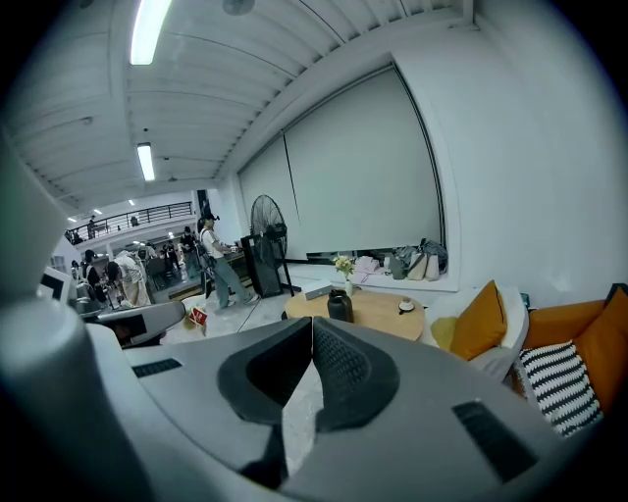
[request] Which has the lower depth value, the spot at (370, 118) or the spot at (250, 284)? Reply in plain English.
[reply] The spot at (370, 118) is the nearer one.
[request] Depth estimate for the spot at (435, 309), please. Reply in plain English.
[reply] I'd say 0.98 m.
[request] How much distance separates the camera from the spot at (340, 137)? Reply in plain English.
[reply] I'd say 1.42 m.
[request] At what distance from the camera does the spot at (419, 294) appear? Reply in plain English.
[reply] 1.17 m.
[request] Range to the spot at (323, 185)? Reply in plain English.
[reply] I'd say 1.75 m.
[request] How far back from the lens is the spot at (212, 185)? Reply in plain English.
[reply] Somewhere near 3.41 m.
[request] How far apart are the spot at (323, 185) and the spot at (435, 309) in real space, point to point? Reply in plain English.
[reply] I get 1.74 m.
[request] Could you tell me how far apart the spot at (212, 185) and the spot at (340, 137) really are? Reply in plain English.
[reply] I get 3.76 m.
